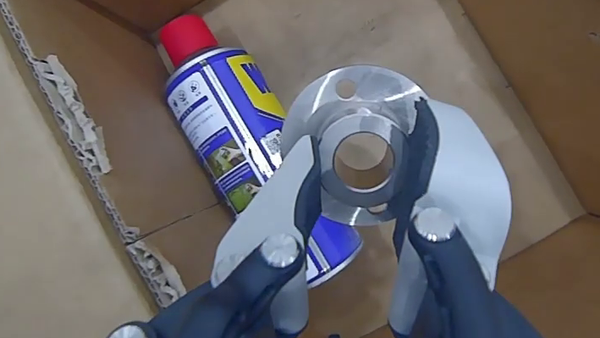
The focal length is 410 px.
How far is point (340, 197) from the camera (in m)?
0.126
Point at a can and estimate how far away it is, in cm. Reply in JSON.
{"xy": [222, 102], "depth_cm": 24.5}
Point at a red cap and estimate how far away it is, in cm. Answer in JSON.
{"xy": [184, 34], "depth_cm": 26.2}
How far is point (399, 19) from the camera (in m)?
0.303
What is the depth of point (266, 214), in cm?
9.6
